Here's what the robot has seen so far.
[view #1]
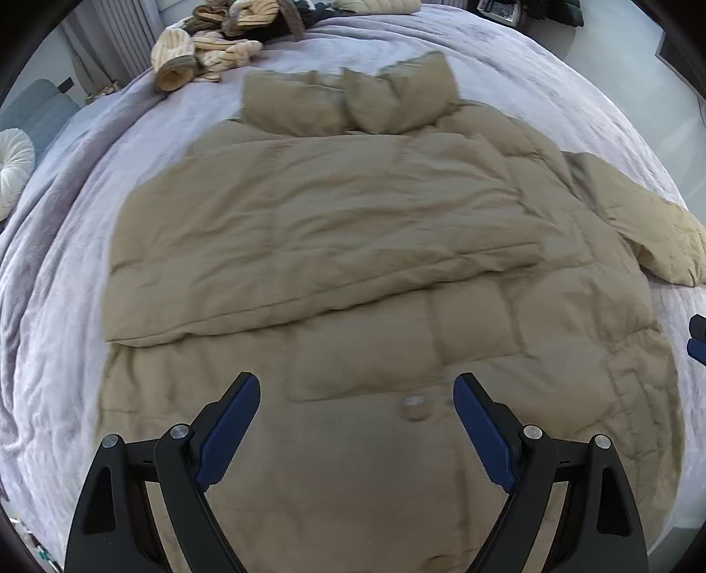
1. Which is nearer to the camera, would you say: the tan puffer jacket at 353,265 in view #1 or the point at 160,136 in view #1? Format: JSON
{"value": "tan puffer jacket at 353,265 in view #1"}
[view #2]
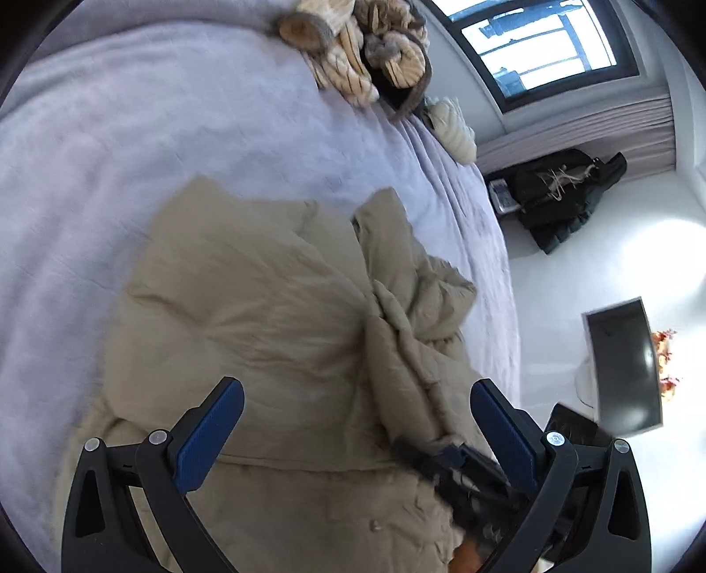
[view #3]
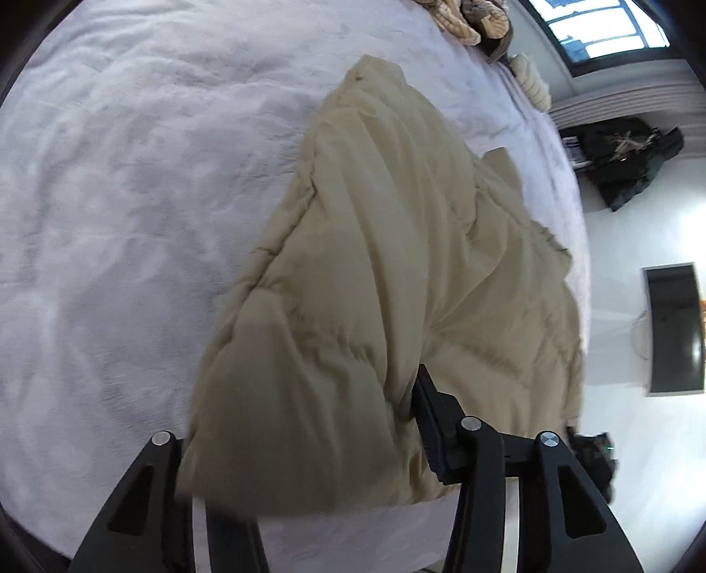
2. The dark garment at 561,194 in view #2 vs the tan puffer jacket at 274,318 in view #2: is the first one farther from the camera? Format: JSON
{"value": true}
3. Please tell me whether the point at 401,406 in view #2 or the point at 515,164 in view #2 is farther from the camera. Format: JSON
{"value": "point at 515,164 in view #2"}
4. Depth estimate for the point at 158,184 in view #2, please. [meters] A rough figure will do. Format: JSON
{"value_m": 0.16}
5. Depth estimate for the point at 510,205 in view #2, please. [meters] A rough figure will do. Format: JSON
{"value_m": 1.46}
